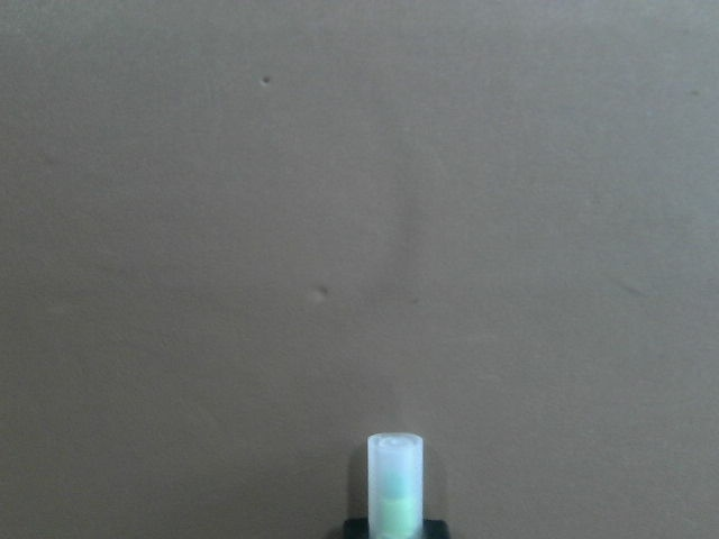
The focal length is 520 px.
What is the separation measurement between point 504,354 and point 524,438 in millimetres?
25

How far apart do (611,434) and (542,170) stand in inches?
3.16

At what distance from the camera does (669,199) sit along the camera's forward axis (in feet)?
0.506

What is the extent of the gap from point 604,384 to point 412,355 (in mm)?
57

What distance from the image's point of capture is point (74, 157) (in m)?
0.153

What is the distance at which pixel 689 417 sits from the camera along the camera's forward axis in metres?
0.154

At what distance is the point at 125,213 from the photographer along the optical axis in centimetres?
15.3

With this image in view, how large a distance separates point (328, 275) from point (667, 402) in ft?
0.350

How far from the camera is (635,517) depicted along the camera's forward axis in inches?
6.04

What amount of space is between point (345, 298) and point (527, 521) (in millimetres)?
85

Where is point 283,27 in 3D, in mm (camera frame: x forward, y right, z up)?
(154, -22, 72)

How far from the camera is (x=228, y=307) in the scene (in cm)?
15.3

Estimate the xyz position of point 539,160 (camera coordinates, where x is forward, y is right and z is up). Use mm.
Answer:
(154, 53, 33)

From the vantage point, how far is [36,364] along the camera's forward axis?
152 mm

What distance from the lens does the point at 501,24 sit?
0.154 metres

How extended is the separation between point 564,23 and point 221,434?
0.517 feet

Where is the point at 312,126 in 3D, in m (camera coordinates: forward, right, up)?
(0.154, -0.014, 0.043)

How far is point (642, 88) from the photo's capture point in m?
0.154
